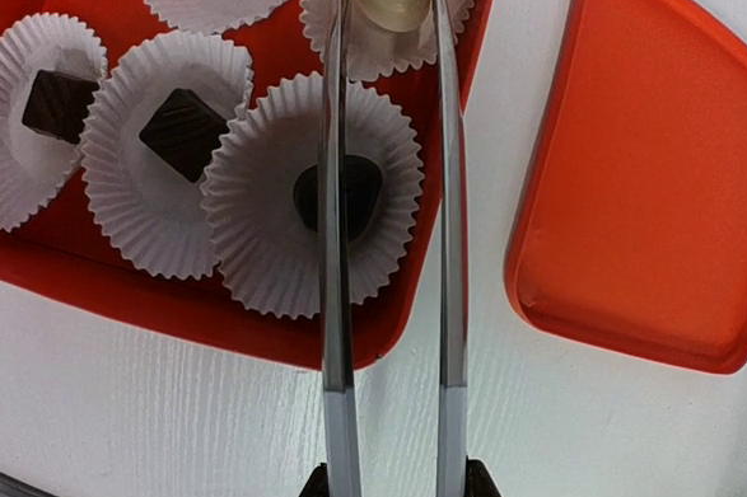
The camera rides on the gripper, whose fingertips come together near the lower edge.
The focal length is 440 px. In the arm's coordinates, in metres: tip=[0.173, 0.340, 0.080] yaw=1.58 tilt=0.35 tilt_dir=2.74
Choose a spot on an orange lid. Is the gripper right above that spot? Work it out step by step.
Orange lid: at (645, 254)
Spot straight below the gripper: (365, 361)
Offset right in the image ≈ 0.135 m
Offset up in the image ≈ 0.039 m
Image right, in the arm's axes = (cos(yaw), sin(yaw)) = (cos(1.58), sin(1.58)) = (-0.009, 1.000)
Image up, in the arm's axes = (-sin(yaw), cos(yaw)) = (-1.000, -0.009)
Move = offset right · image right + offset up · image up = 0.135 · (-0.009, 1.000) + 0.039 · (-1.000, -0.009) = (-0.040, 0.135) m
Target = tip + move = (0.173, 0.340) + (-0.040, 0.135) = (0.133, 0.475) m
Length of the move = √((-0.040)² + 0.135²) = 0.141 m
Lined up (within 0.02 m)? 0.141 ≥ 0.02, so no
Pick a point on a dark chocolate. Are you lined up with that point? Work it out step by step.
Dark chocolate: at (363, 176)
Spot straight below the gripper: (365, 361)
Offset right in the image ≈ 0.001 m
Offset up in the image ≈ 0.073 m
Image right, in the arm's axes = (cos(yaw), sin(yaw)) = (cos(1.58), sin(1.58)) = (-0.009, 1.000)
Image up, in the arm's axes = (-sin(yaw), cos(yaw)) = (-1.000, -0.009)
Move = offset right · image right + offset up · image up = 0.001 · (-0.009, 1.000) + 0.073 · (-1.000, -0.009) = (-0.073, 0.000) m
Target = tip + move = (0.173, 0.340) + (-0.073, 0.000) = (0.100, 0.340) m
Length of the move = √((-0.073)² + 0.000²) = 0.073 m
Lined up (within 0.02 m)? 0.073 ≥ 0.02, so no
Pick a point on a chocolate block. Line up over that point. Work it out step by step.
Chocolate block: at (185, 129)
Spot straight below the gripper: (365, 361)
Offset right in the image ≈ -0.063 m
Offset up in the image ≈ 0.094 m
Image right, in the arm's axes = (cos(yaw), sin(yaw)) = (cos(1.58), sin(1.58)) = (-0.009, 1.000)
Image up, in the arm's axes = (-sin(yaw), cos(yaw)) = (-1.000, -0.009)
Move = offset right · image right + offset up · image up = -0.063 · (-0.009, 1.000) + 0.094 · (-1.000, -0.009) = (-0.093, -0.064) m
Target = tip + move = (0.173, 0.340) + (-0.093, -0.064) = (0.080, 0.276) m
Length of the move = √((-0.093)² + (-0.064)²) = 0.113 m
Lined up before the move (within 0.02 m)? 0.113 ≥ 0.02, so no
